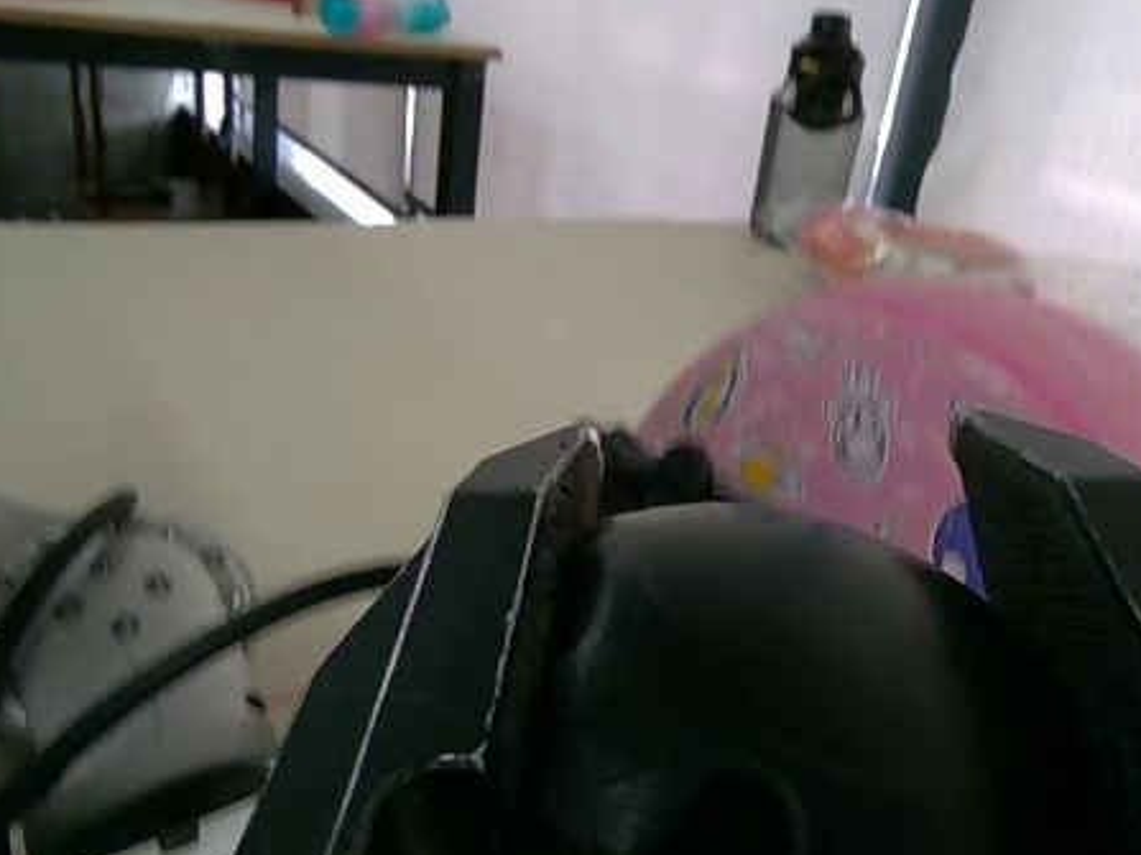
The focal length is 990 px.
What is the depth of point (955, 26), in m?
1.060
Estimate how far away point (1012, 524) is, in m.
0.082
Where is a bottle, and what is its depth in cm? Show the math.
Location: (818, 118)
Endpoints: (769, 121), (860, 136)
Size in the image = sqrt((860 - 769)^2 + (136 - 121)^2) = 92 px
True size ≈ 8.4 cm
Depth = focal length * true size / size in the image = 990 * 8.4 / 92 = 90.4 cm
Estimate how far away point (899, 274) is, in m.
0.728
